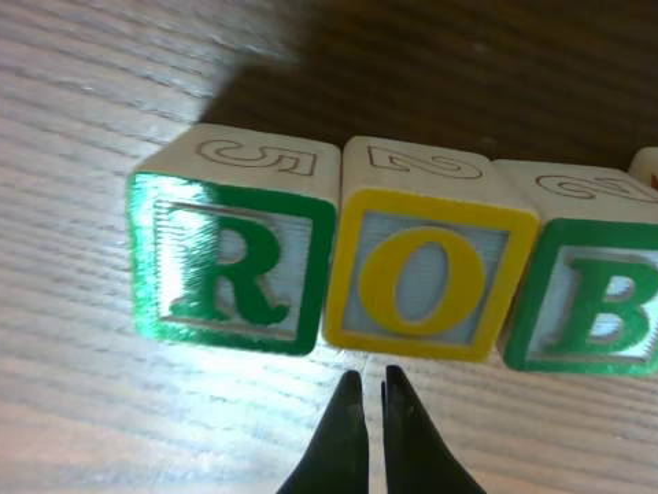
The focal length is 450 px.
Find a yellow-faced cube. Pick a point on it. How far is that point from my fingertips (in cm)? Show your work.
Where the fingertips would meet: at (360, 408), depth ≈ 9.5 cm
Yellow-faced cube: at (437, 227), depth ≈ 6.6 cm
Ahead = object depth - fingertip depth = 6.6 - 9.5 = -2.9 cm
Right of the fingertips ≈ 1.1 cm
Down from the fingertips ≈ -3.8 cm
Total distance = sqrt(ahead^2 + right^2 + down^2) = sqrt((-2.9)^2 + 1.1^2 + (-3.8)^2) = 4.9 cm
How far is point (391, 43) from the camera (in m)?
0.083
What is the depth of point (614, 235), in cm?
6.8
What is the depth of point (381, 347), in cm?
7.6
